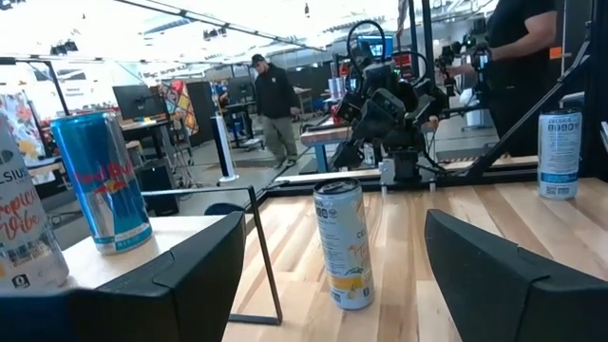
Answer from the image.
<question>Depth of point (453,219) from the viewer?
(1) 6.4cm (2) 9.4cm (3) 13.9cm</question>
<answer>2</answer>
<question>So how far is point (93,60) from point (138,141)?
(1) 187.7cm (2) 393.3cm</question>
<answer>1</answer>
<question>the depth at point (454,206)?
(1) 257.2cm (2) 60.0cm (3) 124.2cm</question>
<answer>2</answer>
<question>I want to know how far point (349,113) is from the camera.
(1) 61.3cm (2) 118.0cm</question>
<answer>1</answer>
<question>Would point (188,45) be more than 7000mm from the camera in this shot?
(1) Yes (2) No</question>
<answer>2</answer>
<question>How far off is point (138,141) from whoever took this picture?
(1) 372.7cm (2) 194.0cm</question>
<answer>1</answer>
